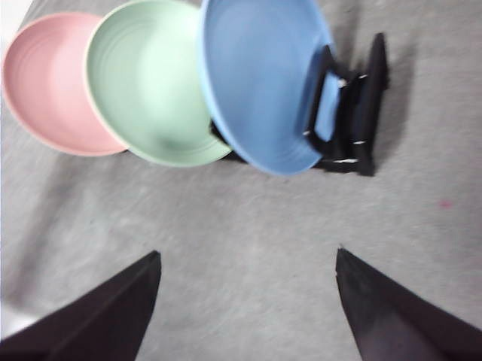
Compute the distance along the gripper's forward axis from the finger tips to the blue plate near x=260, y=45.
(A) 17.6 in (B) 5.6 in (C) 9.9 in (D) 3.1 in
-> (C)
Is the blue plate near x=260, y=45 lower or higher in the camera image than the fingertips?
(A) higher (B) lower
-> (A)
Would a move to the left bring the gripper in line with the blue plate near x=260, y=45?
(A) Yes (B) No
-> (B)
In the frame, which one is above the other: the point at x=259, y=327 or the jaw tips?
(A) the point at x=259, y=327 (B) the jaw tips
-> (B)
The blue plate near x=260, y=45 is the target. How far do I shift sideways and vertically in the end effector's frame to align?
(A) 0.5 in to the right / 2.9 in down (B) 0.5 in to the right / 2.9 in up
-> (B)
